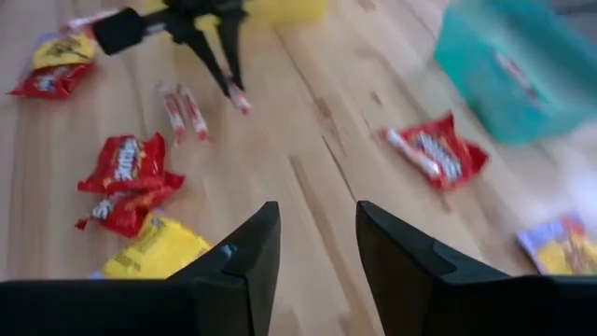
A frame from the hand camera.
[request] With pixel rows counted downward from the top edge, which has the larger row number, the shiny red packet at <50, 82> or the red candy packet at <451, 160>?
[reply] the red candy packet
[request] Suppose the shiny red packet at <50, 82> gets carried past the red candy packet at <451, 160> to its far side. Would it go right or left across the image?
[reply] right
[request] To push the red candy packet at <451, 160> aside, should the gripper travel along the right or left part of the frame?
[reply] right
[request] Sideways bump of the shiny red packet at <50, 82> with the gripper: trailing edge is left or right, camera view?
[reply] right
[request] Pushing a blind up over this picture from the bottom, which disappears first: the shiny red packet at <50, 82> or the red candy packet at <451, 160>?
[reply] the red candy packet
